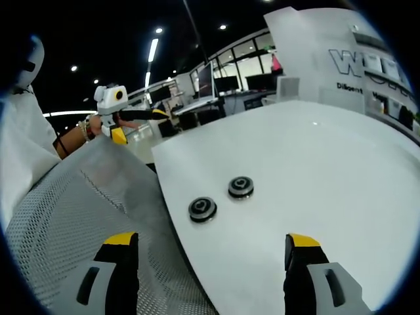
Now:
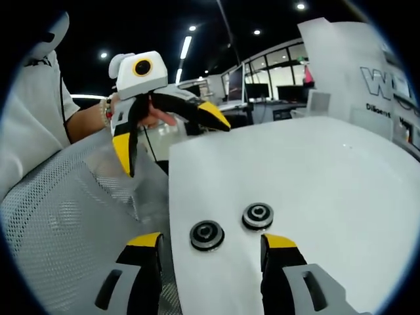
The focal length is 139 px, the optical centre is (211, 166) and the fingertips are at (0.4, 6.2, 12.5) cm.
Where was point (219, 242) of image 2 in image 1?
[214, 212]
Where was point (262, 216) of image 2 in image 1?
[244, 185]
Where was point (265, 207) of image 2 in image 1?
[245, 179]
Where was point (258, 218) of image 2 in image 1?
[241, 187]
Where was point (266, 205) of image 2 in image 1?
[245, 177]
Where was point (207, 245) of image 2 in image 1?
[204, 216]
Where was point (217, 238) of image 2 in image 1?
[211, 209]
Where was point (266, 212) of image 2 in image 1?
[247, 182]
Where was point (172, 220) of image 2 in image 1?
[169, 203]
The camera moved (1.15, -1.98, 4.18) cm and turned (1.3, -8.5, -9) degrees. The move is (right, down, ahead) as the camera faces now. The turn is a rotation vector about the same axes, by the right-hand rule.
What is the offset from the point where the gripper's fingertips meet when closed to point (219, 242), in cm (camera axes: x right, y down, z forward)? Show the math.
Same point in image 1: (214, 212)
Lens distortion: too large to triangulate
Depth ~ 14.7 cm
Right of the camera ~ 0.9 cm
Down from the camera ~ 8.9 cm
Offset = (right, down, depth) - fingertips = (0.9, 8.9, 14.7) - (0.4, 6.2, 12.5) = (0.5, 2.7, 2.2) cm
Between the fingers? no
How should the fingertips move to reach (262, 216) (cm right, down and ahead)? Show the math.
Same point in image 1: (244, 185)
Lens distortion: too large to triangulate
Depth ~ 16.2 cm
Right of the camera ~ 6.5 cm
Down from the camera ~ 6.4 cm
Offset = (right, down, depth) - fingertips = (6.5, 6.4, 16.2) - (0.4, 6.2, 12.5) = (6.1, 0.2, 3.7) cm
Between the fingers? no
